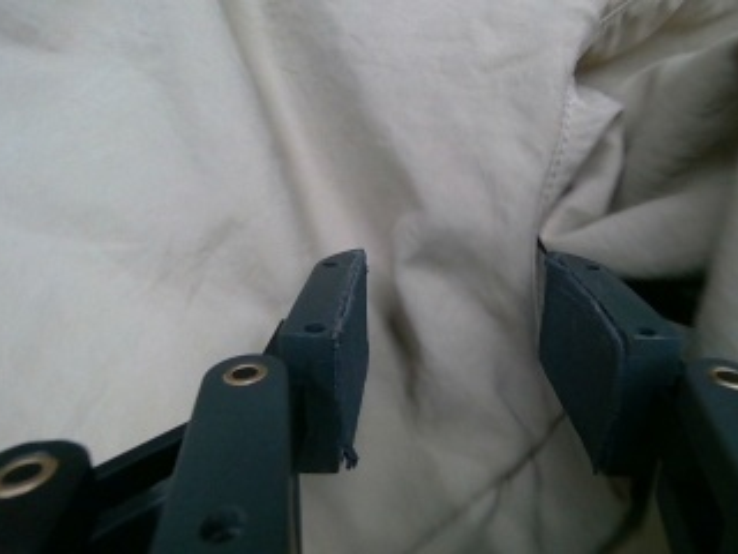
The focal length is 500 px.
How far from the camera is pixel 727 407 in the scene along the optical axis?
0.06 metres

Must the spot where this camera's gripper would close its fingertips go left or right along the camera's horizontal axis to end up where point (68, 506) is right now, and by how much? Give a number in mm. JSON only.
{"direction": "left", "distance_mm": 51}

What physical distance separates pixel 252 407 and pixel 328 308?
2.2cm

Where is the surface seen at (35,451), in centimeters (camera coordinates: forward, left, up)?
(6.3, 3.9, -2.1)

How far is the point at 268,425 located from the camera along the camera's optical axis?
6.2 centimetres

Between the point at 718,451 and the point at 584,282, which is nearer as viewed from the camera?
the point at 718,451

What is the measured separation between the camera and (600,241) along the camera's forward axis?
127 mm

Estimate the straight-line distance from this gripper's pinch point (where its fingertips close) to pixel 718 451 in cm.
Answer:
6.2

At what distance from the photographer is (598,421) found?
2.98 inches

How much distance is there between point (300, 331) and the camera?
76 millimetres

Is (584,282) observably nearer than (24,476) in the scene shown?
No

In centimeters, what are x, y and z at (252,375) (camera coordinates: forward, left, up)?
(7.4, 1.7, -1.4)

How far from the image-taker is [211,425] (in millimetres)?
62

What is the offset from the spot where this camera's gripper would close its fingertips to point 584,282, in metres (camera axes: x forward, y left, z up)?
(-0.025, -0.019, 0.005)

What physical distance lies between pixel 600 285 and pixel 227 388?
0.06 meters

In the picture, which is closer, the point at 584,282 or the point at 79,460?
the point at 79,460

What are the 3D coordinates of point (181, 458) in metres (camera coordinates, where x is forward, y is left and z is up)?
(0.057, 0.021, -0.020)

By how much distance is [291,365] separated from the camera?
7.7 cm

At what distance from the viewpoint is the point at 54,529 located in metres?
0.05

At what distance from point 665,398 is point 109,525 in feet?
0.25

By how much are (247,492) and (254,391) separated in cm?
1.8

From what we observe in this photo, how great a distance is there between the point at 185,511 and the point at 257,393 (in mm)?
19

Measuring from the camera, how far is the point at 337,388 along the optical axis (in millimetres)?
77
